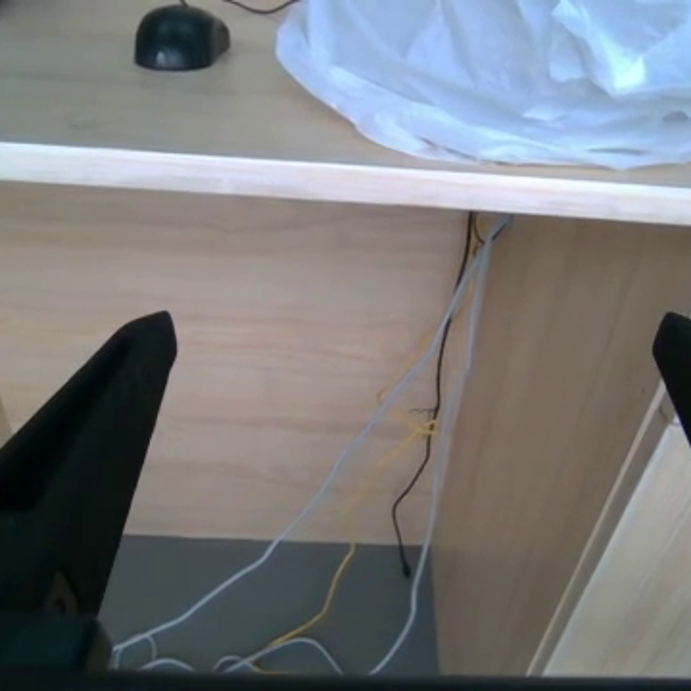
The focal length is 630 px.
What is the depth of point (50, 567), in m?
0.079
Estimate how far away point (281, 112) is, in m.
0.347
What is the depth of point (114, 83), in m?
0.378
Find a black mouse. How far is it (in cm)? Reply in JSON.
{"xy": [179, 35], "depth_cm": 41.0}
